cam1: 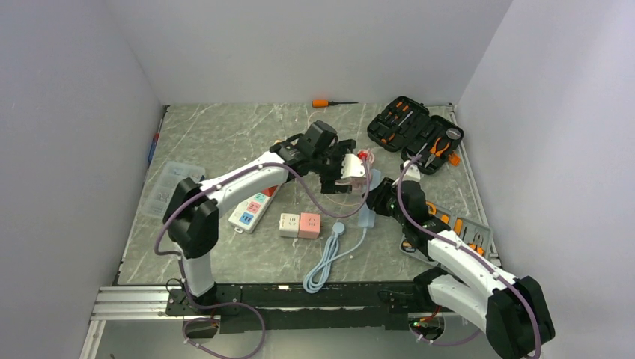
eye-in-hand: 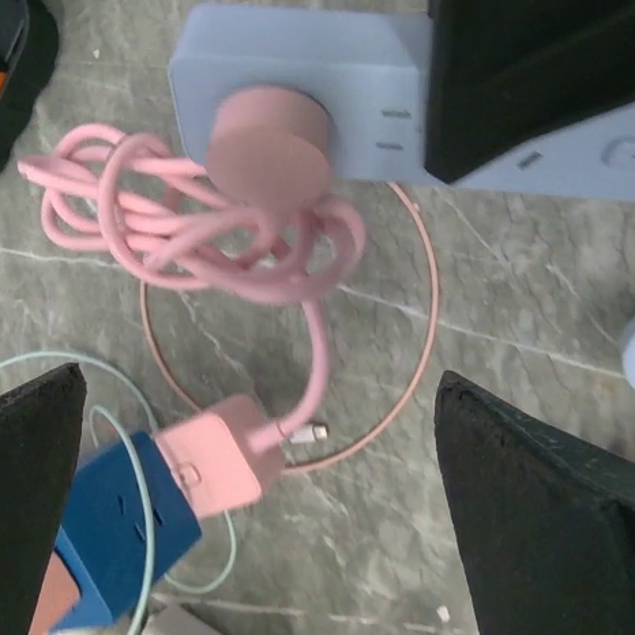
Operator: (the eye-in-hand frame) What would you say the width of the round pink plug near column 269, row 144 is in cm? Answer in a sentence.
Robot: The round pink plug near column 269, row 144 is approximately 3.4 centimeters in width.
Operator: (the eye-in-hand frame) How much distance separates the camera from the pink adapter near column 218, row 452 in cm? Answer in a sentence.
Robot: The image puts the pink adapter near column 218, row 452 at a depth of 25.8 centimeters.
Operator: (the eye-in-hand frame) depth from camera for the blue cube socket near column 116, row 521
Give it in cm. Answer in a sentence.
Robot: Measured from the camera, the blue cube socket near column 116, row 521 is 24.3 centimeters away.
